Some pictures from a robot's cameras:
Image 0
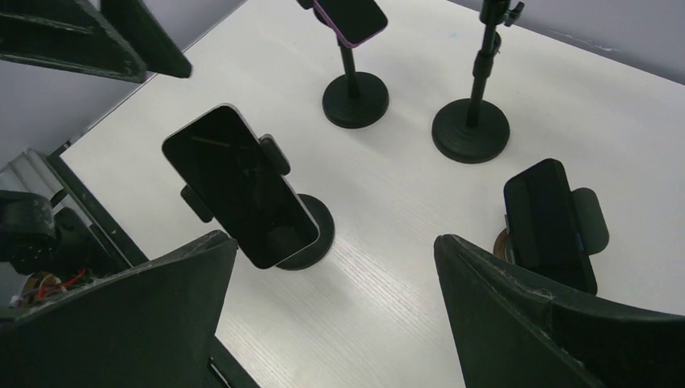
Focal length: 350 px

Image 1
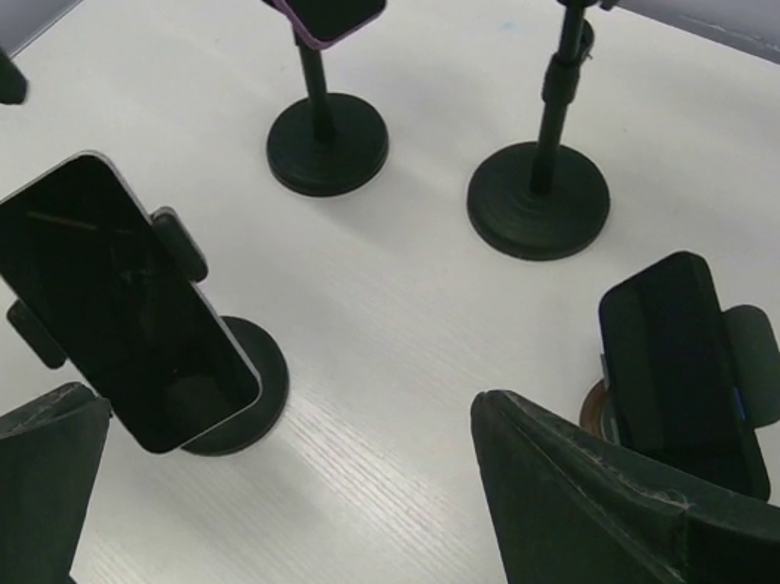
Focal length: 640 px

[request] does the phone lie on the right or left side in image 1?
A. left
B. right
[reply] A
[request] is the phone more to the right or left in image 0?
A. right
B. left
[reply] B
